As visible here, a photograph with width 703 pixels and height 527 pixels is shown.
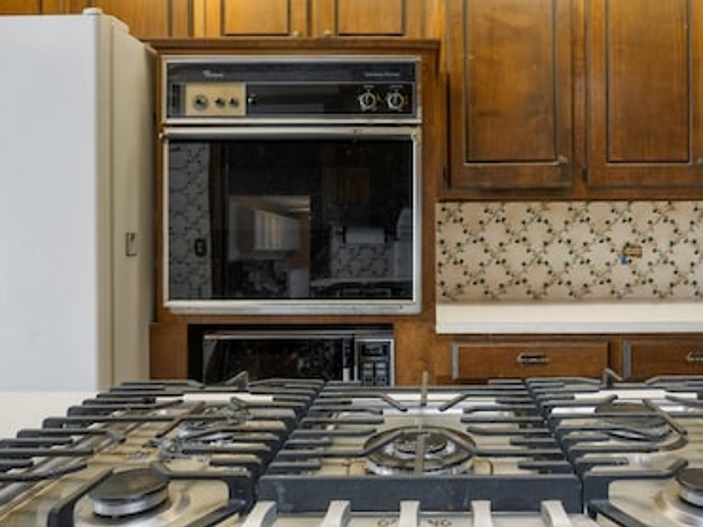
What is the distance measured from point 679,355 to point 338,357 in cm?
103

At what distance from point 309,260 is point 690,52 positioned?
1.47 meters

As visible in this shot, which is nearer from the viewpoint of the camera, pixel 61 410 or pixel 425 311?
pixel 61 410

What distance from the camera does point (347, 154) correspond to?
214 centimetres

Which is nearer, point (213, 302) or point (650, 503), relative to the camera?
point (650, 503)

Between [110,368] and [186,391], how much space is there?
3.45 ft

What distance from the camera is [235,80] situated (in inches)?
85.7

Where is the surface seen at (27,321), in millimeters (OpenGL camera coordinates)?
(-830, -149, -1942)

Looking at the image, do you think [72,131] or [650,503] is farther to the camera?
[72,131]

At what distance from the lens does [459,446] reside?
2.30 feet

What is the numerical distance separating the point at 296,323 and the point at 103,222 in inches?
23.7

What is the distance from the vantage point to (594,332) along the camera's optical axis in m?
2.07

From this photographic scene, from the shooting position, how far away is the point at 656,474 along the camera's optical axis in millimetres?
586

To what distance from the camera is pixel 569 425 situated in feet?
2.45

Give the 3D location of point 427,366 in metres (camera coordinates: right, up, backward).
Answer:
(0.23, -0.31, -2.13)

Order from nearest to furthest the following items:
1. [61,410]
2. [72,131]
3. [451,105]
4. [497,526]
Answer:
[497,526], [61,410], [72,131], [451,105]

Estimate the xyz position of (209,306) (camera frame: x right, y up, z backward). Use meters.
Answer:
(-0.42, -0.13, -2.18)

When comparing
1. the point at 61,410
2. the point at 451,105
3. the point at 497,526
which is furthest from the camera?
the point at 451,105

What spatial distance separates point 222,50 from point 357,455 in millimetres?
1753

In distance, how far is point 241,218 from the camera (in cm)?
217

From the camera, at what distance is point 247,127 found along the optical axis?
2159mm

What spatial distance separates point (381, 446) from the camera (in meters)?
0.70

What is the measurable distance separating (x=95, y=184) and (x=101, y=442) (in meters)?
1.26
